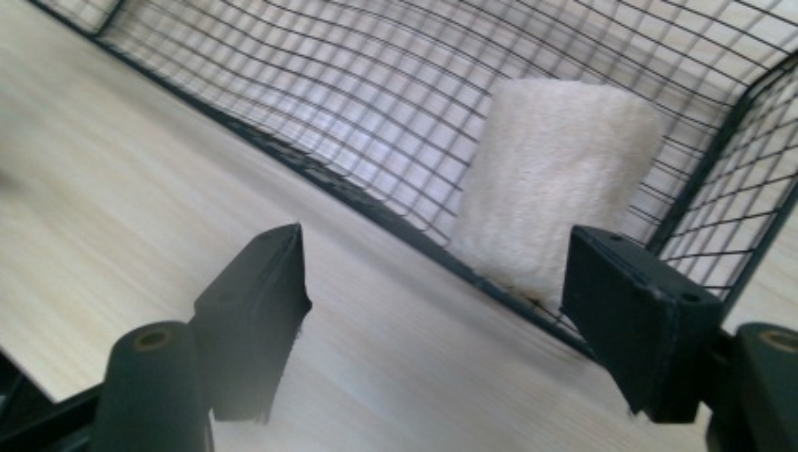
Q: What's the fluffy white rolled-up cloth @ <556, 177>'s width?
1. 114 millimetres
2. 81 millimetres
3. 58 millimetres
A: 3.
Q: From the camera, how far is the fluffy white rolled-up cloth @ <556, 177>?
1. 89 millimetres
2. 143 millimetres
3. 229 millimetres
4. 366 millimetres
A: 2.
